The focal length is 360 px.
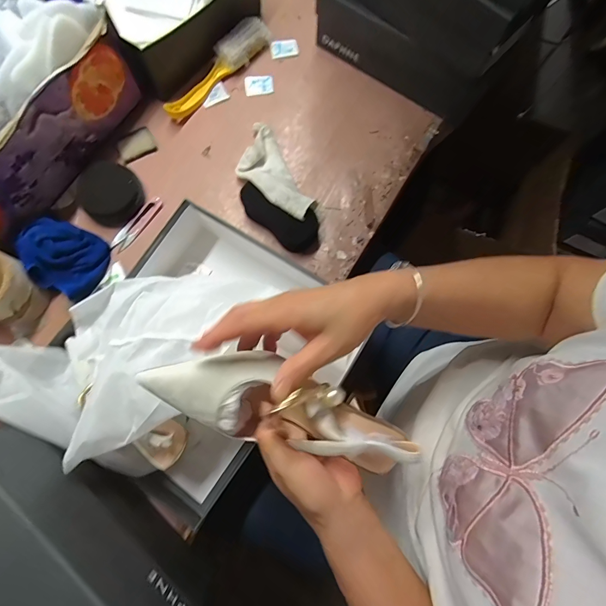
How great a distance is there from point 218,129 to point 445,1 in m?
0.360

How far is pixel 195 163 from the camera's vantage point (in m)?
0.579

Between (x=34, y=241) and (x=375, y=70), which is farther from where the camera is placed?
(x=375, y=70)

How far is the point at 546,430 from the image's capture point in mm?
245

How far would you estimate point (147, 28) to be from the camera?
24.56 inches

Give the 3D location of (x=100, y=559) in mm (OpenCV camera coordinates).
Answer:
(-183, 231, 318)

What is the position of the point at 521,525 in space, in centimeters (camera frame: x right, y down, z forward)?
(14.2, 14.4, 23.6)

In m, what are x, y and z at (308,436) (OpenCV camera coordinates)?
(0.004, 0.121, 0.327)

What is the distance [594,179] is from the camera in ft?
2.787

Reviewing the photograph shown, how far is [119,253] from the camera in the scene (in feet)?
1.766

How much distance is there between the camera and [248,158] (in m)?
0.565

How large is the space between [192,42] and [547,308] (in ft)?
2.417

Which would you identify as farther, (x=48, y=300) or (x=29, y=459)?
(x=48, y=300)

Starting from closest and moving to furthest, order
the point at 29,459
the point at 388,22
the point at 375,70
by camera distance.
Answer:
the point at 29,459 < the point at 388,22 < the point at 375,70

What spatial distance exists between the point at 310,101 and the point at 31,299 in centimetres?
53.3

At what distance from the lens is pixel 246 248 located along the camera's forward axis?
0.542 metres

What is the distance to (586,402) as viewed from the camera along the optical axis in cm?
23.0

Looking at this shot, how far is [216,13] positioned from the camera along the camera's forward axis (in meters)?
0.630

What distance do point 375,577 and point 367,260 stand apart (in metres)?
0.579

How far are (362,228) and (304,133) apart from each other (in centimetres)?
19.2

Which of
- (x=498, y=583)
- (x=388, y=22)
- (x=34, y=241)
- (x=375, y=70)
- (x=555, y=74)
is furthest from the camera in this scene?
(x=555, y=74)

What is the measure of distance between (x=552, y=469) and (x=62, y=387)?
547mm

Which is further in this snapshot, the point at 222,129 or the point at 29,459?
the point at 222,129
